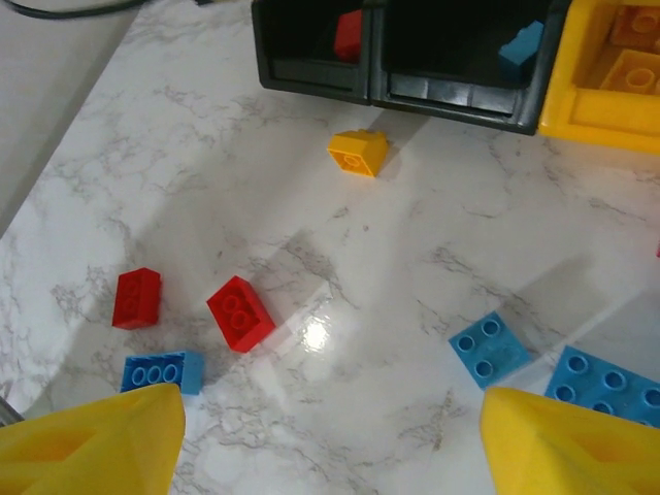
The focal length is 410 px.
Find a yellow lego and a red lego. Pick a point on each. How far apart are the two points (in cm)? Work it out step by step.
Yellow lego: at (358, 152), depth ~ 29.2 cm
Red lego: at (243, 320), depth ~ 29.6 cm
Gap in the image plane ~ 14.7 cm
Depth gap = 29.6 - 29.2 = 0.4 cm
Straight-line distance = sqrt(gap in the image plane**2 + depth gap**2) = sqrt(14.7**2 + 0.4**2) = 14.7 cm
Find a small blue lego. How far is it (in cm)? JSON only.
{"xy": [182, 368], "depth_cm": 30.0}
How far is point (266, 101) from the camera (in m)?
0.403
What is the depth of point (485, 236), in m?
0.264
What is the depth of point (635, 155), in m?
0.244
